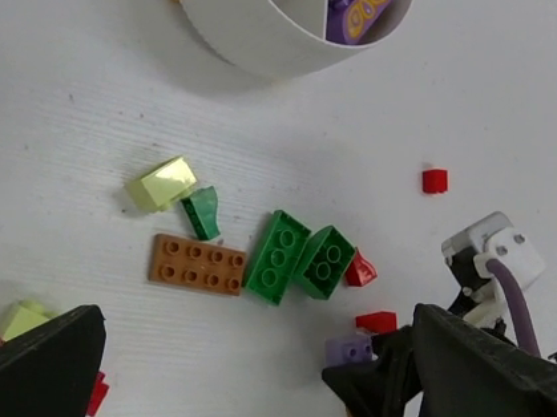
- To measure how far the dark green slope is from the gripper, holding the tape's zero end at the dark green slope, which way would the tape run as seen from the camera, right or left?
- right
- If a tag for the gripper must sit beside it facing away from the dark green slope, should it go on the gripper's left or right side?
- right
